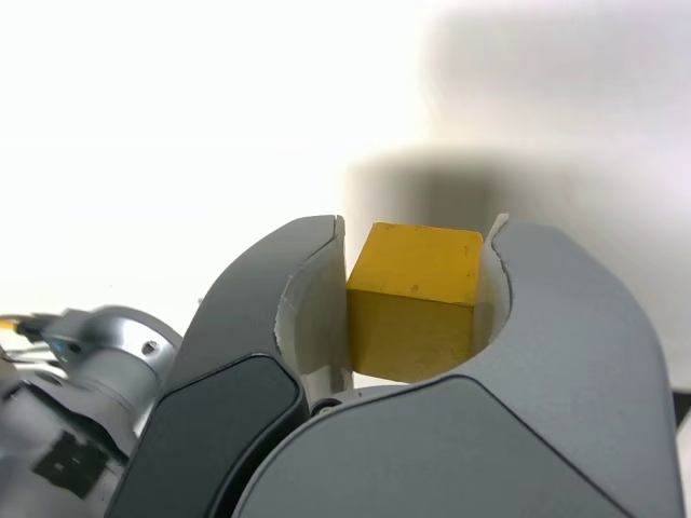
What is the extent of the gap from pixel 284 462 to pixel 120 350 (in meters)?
0.32

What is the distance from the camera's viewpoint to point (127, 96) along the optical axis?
23.1cm

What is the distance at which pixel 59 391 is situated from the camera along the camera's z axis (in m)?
0.27

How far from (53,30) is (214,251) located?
146mm

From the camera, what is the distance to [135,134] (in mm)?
243

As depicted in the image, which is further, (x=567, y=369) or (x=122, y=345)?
(x=122, y=345)

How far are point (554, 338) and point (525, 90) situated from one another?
0.16m

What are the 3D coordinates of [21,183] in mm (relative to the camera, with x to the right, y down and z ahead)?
(-218, -51, 283)

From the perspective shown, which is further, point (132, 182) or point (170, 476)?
point (132, 182)

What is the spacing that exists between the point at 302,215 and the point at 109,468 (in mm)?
213

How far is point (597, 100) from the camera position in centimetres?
18.3

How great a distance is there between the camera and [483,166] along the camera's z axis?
0.21 m

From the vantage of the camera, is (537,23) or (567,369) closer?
(567,369)

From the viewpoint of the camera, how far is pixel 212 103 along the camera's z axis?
0.22 m

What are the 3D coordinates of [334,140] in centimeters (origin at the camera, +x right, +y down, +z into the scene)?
(-0.4, -6.2, 22.0)

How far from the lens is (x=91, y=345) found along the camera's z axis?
32.3 centimetres

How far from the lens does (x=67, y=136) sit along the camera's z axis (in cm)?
25.3
